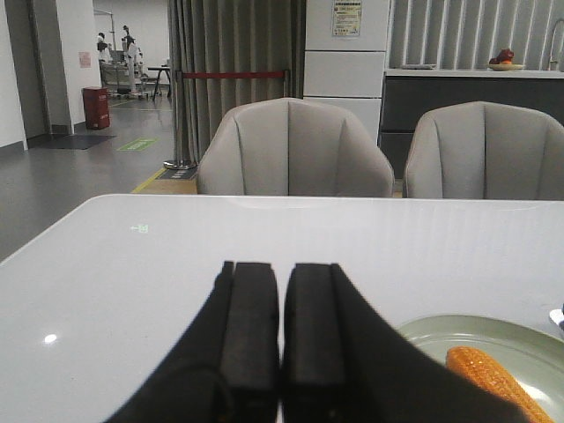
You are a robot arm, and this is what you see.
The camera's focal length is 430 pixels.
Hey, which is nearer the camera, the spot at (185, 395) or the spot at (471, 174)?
the spot at (185, 395)

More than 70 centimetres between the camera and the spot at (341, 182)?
yep

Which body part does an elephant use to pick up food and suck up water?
An elephant uses its trunk.

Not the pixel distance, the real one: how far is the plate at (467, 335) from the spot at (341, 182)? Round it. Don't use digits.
seventy-three centimetres

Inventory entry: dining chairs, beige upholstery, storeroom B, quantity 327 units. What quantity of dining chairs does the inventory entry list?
The entry lists 327 units.

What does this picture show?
A black gripper reaches over a white table with an orange, corn-like item on a pale green plate, with light padded chairs and a grey curtain behind.

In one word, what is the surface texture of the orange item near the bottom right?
Bumpy

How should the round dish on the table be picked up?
Grip it by the rim and keep it level so that nothing slides off.

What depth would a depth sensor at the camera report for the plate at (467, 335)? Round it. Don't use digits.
forty-three centimetres

